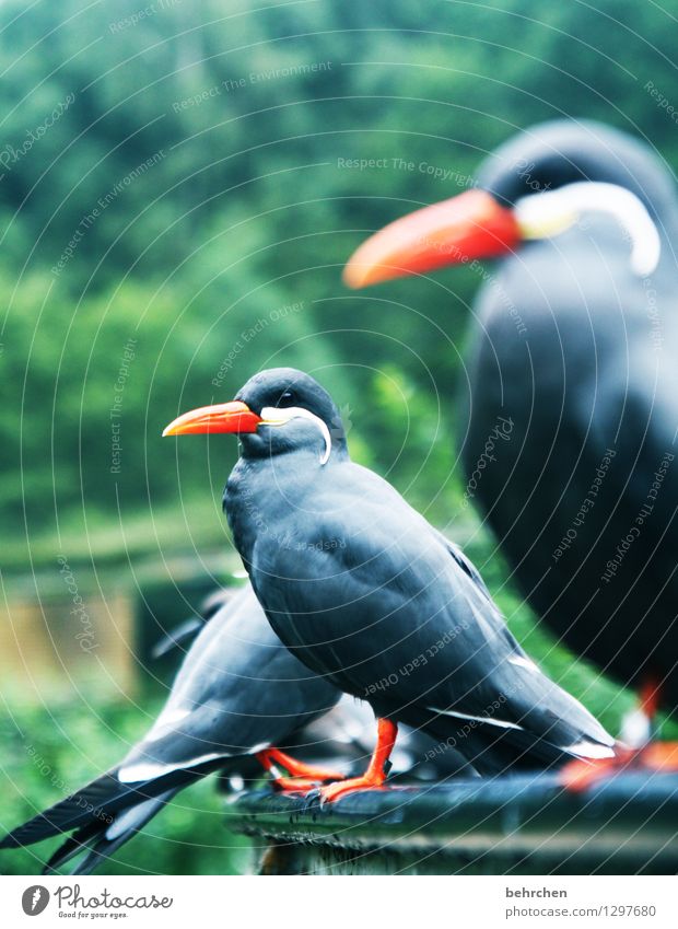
- Camera distance of the gray bird at (380, 591)? [inches]
- 30.1 inches.
